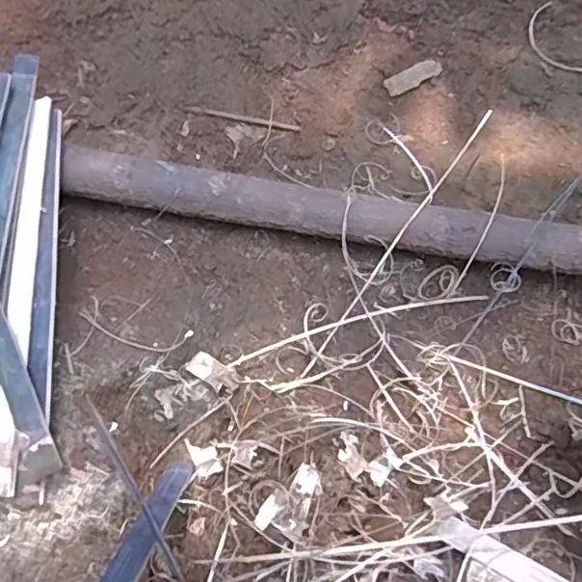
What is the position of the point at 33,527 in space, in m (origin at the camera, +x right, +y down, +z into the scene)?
(-0.246, 0.225, 0.554)

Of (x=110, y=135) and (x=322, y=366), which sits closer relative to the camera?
(x=322, y=366)

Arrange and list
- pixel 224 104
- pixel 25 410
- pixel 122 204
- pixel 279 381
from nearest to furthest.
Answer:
pixel 25 410
pixel 279 381
pixel 122 204
pixel 224 104

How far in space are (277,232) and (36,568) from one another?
1.402 feet

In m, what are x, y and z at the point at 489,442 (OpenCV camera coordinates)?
(0.216, 0.166, 0.634)

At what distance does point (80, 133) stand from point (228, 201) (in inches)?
9.67

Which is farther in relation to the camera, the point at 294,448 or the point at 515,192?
the point at 515,192

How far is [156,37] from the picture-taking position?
0.807 meters

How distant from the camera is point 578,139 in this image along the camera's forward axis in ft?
2.553

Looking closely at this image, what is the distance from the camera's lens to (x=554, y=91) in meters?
0.798

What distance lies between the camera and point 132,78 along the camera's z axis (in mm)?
780

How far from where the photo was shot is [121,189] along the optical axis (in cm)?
66.3

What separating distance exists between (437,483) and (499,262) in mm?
249

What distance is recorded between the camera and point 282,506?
0.566 metres

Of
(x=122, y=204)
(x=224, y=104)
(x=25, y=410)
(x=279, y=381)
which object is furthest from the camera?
(x=224, y=104)

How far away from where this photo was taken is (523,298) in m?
0.695

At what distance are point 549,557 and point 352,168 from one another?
49.0cm

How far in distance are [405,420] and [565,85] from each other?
1.722ft

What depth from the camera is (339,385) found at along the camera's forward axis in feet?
2.079

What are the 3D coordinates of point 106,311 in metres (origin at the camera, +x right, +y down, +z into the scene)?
(-0.209, 0.023, 0.657)

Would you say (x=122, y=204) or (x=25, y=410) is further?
(x=122, y=204)

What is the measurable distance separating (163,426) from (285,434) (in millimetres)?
127

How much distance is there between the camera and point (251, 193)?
0.655 m
